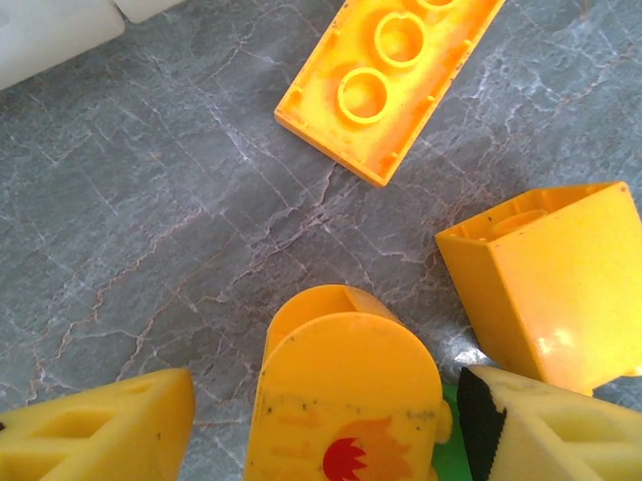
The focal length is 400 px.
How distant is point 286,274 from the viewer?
0.108 metres

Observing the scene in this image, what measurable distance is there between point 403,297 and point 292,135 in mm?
54

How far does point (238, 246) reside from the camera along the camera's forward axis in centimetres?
10.7

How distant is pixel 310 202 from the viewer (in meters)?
0.107

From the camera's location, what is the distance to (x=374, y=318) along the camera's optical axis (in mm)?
78

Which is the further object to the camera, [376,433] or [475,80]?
[475,80]

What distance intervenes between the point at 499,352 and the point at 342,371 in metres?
0.047

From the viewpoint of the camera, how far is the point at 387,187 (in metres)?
0.108

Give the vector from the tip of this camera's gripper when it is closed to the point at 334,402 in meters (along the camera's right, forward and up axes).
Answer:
(0.002, -0.015, 0.003)

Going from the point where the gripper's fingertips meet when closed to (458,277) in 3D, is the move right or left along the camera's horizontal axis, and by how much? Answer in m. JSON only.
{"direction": "right", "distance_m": 0.036}

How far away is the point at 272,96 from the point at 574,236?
7.9cm

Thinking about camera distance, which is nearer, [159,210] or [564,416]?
[564,416]

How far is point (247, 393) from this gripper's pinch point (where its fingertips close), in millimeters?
27

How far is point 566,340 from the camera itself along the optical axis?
8.1 cm

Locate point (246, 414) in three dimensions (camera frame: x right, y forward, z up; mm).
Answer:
(-20, 110, -49)

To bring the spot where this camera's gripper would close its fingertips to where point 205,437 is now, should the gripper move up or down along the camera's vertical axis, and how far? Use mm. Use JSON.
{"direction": "down", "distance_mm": 20}

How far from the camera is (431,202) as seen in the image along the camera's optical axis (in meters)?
0.109

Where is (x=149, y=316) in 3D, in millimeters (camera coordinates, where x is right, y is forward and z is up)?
(-45, 107, -20)

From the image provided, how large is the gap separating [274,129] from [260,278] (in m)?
0.040

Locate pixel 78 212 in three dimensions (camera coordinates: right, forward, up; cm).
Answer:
(-6.3, 10.4, 0.8)

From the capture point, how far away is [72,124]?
10.2 centimetres

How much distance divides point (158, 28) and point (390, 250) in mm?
85

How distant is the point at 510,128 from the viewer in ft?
0.358

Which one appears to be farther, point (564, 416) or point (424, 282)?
point (424, 282)

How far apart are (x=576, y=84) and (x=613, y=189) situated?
0.152 feet
